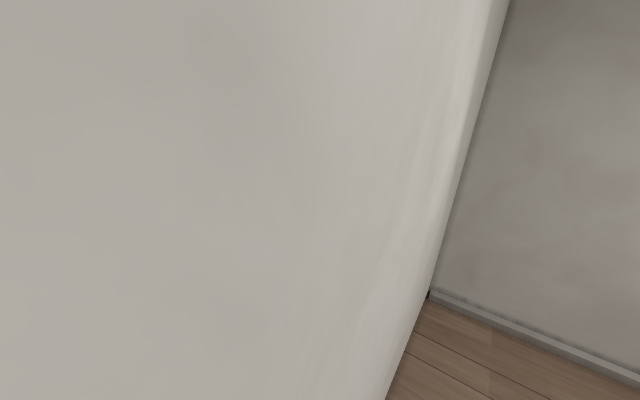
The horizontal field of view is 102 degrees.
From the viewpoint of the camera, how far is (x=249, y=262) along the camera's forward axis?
17.1 centimetres

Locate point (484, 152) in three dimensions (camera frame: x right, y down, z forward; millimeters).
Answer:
(1003, -290, 1602)

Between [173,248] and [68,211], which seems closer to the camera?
[68,211]

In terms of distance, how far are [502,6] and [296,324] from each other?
58.61 inches

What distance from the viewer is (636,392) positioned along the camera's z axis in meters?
1.45

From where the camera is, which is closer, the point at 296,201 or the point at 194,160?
the point at 194,160

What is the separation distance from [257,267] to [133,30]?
13.9cm

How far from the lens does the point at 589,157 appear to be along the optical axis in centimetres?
135.6

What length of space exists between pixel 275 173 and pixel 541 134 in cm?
180.0

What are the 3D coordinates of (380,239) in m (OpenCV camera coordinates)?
(0.100, 0.065, 0.434)

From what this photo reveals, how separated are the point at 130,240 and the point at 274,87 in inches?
4.10

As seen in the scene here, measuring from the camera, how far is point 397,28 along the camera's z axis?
0.882ft

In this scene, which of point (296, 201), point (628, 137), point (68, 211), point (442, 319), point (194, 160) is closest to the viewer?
point (68, 211)

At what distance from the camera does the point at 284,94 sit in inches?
6.19

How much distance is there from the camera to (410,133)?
1.367ft

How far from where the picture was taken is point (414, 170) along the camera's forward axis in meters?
0.51

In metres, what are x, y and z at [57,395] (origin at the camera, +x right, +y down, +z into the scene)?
(-0.098, 0.073, 0.098)

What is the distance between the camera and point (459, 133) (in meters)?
1.01

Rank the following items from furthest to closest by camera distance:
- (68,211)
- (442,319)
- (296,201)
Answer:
(442,319) → (296,201) → (68,211)

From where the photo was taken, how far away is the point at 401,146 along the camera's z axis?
0.39 metres

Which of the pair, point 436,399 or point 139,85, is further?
point 436,399

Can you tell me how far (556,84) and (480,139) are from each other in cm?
41.0

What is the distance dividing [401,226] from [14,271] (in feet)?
1.77
